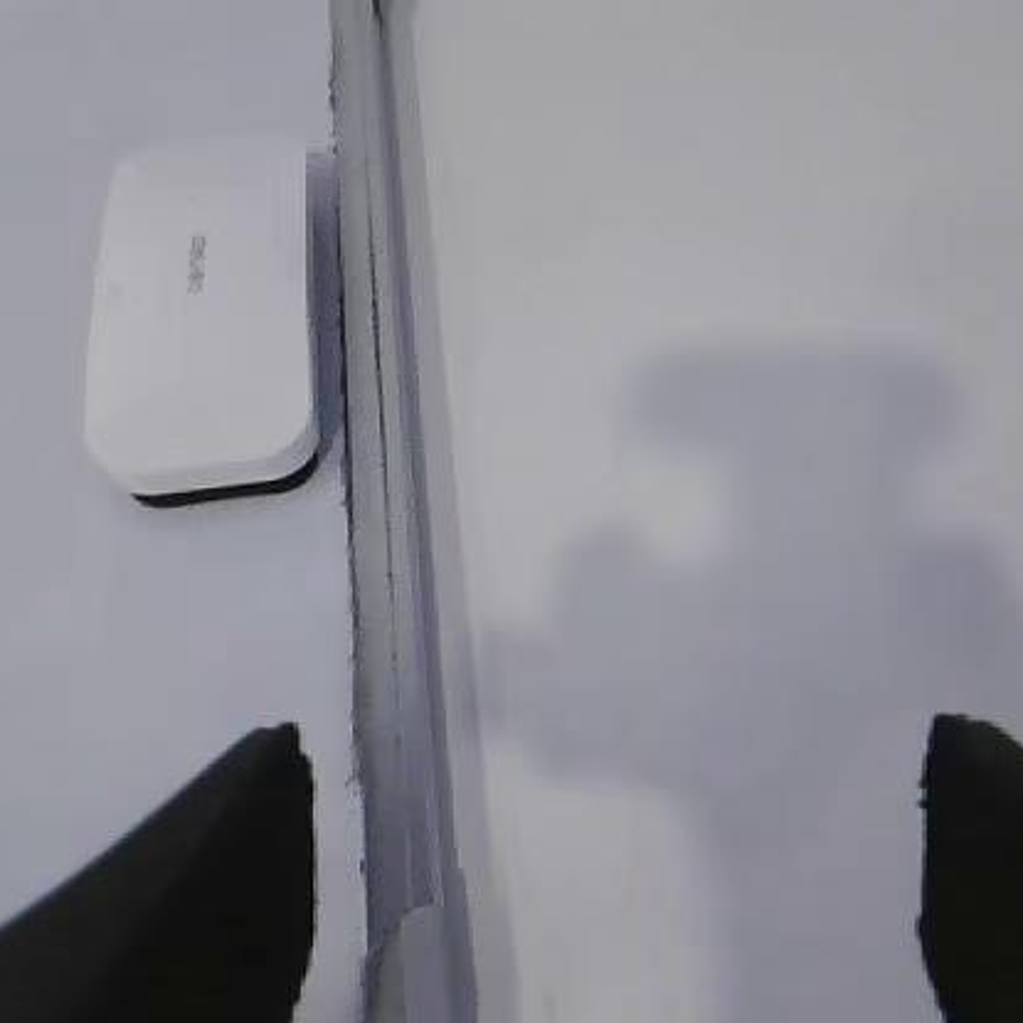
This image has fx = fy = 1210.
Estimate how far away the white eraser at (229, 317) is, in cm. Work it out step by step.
True size ≈ 6.2 cm
Endpoints: (92, 324), (309, 314)
Size in pixels = √((309 − 92)² + (324 − 314)²) = 217 px
Depth = focal length × true size / size in pixels = 1210 × 6.2 / 217 = 34.6 cm
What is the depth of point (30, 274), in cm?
40.8
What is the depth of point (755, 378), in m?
0.397
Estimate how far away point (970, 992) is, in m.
0.108
